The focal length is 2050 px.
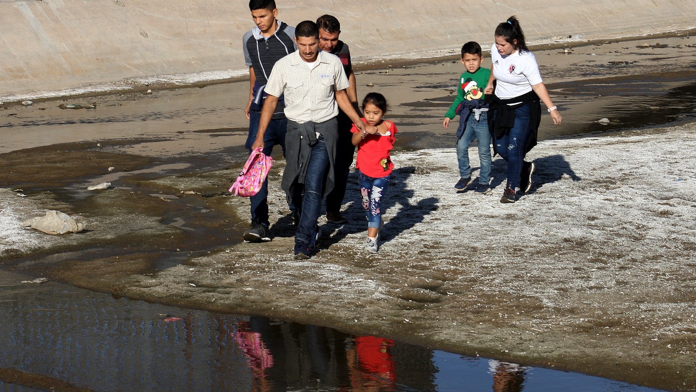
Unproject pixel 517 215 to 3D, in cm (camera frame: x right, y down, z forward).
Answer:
(145, 16, 1756)

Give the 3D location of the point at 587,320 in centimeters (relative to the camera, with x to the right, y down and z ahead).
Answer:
(147, 76, 1264)

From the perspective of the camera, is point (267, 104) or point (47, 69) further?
point (47, 69)

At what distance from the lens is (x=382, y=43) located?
4259cm

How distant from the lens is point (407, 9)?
150 feet

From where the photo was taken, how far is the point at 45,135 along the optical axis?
2639 cm

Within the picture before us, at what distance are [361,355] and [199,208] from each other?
6.98 m

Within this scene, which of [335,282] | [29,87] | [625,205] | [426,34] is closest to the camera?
[335,282]

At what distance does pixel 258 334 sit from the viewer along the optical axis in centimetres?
1243

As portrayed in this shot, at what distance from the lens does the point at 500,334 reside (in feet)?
40.2

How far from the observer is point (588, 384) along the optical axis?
35.7 ft

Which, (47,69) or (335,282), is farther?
(47,69)

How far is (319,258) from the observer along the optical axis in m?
15.3

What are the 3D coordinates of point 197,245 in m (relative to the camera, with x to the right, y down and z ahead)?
(-1.19, 0.39, 16.25)

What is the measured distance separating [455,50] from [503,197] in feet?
82.5

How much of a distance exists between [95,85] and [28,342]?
22.8 m

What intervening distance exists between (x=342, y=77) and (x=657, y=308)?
130 inches

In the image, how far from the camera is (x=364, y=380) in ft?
36.1

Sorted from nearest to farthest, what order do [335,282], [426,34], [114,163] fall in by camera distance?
1. [335,282]
2. [114,163]
3. [426,34]

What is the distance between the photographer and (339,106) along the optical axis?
50.0 ft

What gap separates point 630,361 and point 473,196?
24.8ft

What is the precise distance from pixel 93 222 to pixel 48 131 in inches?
390

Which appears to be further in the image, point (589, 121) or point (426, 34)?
point (426, 34)
